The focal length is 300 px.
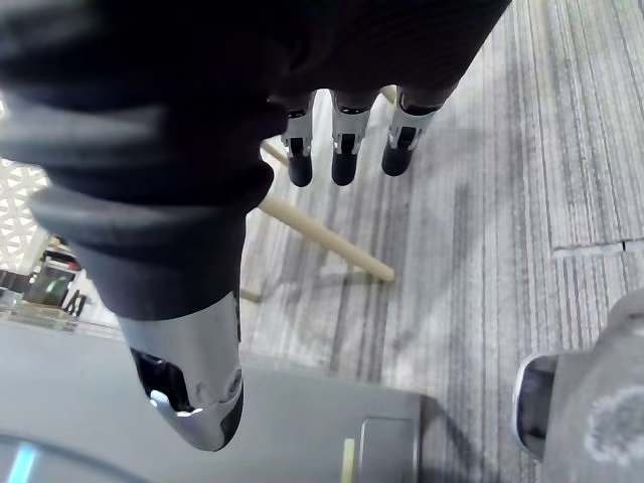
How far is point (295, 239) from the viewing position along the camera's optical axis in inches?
31.84

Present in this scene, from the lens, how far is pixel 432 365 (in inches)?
16.16

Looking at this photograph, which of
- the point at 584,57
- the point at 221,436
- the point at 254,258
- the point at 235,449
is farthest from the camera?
the point at 254,258

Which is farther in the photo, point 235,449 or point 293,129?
point 235,449

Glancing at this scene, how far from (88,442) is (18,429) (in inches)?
1.35

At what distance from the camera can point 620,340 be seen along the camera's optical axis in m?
0.113

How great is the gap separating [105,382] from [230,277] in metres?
0.186

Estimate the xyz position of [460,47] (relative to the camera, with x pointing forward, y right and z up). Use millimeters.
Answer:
(68, 33, 46)

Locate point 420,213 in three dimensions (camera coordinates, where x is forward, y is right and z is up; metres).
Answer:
(0.528, 0.183, 0.066)

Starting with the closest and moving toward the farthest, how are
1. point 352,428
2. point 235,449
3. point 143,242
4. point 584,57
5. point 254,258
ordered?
point 143,242
point 235,449
point 352,428
point 584,57
point 254,258

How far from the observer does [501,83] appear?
514 millimetres

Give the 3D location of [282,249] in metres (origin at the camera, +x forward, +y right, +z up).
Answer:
(0.838, -0.089, 0.008)

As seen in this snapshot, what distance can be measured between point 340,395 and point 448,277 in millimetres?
247

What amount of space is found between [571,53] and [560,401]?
1.794 ft

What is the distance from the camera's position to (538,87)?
1.505 feet

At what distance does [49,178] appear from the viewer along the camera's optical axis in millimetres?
47

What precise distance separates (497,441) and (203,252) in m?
0.405

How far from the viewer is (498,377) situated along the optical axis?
13.76 inches

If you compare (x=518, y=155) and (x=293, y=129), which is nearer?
(x=293, y=129)

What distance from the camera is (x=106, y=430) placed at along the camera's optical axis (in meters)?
0.177

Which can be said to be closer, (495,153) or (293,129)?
(293,129)

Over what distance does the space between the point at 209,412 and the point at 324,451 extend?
22.6 cm

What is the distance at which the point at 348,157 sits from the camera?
0.176 m
